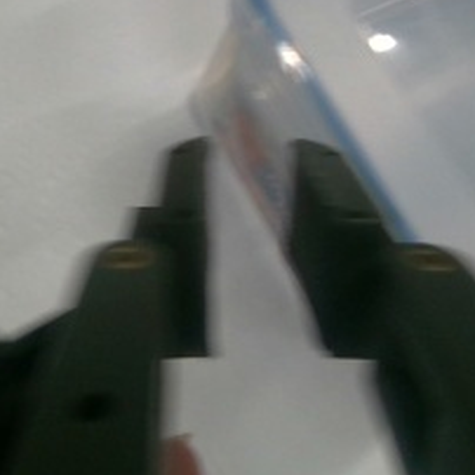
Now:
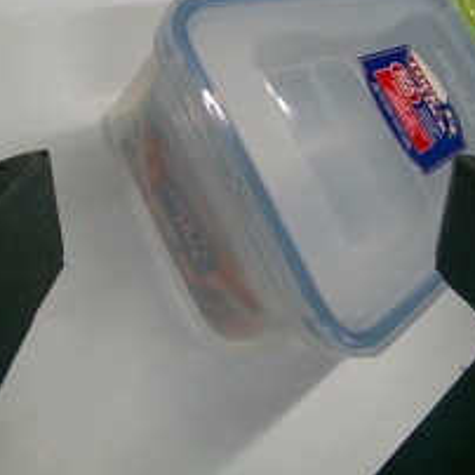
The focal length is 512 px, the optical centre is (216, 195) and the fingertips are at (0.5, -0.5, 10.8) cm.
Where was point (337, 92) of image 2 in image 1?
[457, 27]
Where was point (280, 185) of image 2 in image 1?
[382, 146]
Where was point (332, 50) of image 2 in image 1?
out of view
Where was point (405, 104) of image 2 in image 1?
out of view
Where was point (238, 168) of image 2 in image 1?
[332, 133]
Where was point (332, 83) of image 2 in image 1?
[451, 17]
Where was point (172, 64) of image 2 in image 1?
[253, 32]
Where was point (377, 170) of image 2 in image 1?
out of view
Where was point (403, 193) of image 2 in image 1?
out of view
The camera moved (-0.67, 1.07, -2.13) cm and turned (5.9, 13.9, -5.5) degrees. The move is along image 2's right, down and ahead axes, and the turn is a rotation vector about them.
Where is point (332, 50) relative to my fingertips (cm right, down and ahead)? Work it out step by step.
Same point in image 1: out of view, so can't triangulate
Depth by eye ≈ 18.5 cm
Right of the camera = (x - centre x) * depth / focal length = (332 - 216) * 18.5 / 512 = 4.2 cm
Down from the camera = (y - centre y) * depth / focal length = (50 - 195) * 18.5 / 512 = -5.2 cm
Offset = (right, down, depth) - fingertips = (4.2, -5.2, 18.5) - (0.5, -0.5, 10.8) = (3.7, -4.7, 7.7) cm
Between the fingers? no
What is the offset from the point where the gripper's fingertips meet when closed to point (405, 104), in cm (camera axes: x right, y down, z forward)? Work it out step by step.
Same point in image 1: out of view, so can't triangulate
Depth by eye ≈ 19.7 cm
Right of the camera = (x - centre x) * depth / focal length = (405 - 216) * 19.7 / 512 = 7.3 cm
Down from the camera = (y - centre y) * depth / focal length = (104 - 195) * 19.7 / 512 = -3.5 cm
Offset = (right, down, depth) - fingertips = (7.3, -3.5, 19.7) - (0.5, -0.5, 10.8) = (6.8, -3.0, 8.9) cm
Between the fingers? no
